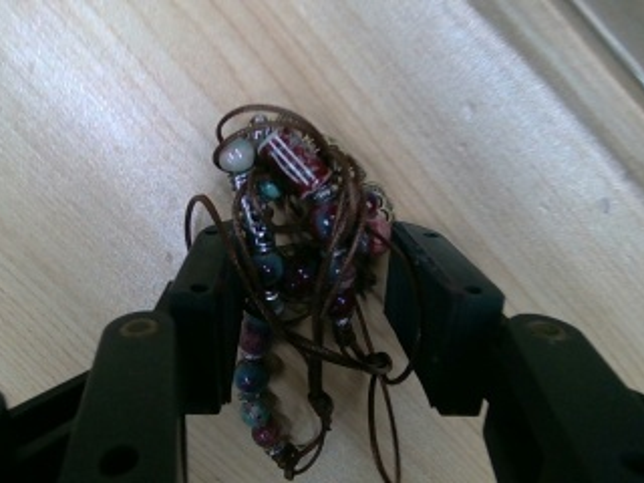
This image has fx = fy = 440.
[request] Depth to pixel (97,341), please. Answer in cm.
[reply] Roughly 11.5 centimeters from the viewpoint.
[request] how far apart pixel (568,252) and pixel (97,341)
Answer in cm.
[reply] Roughly 12.6 centimeters.
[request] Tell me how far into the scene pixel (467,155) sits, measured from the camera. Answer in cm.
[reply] Its depth is about 10.8 centimeters.
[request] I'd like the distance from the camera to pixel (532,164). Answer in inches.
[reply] It's 4.3 inches away.
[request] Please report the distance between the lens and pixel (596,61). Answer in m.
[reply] 0.104 meters from the camera.
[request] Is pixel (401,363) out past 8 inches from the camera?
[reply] No
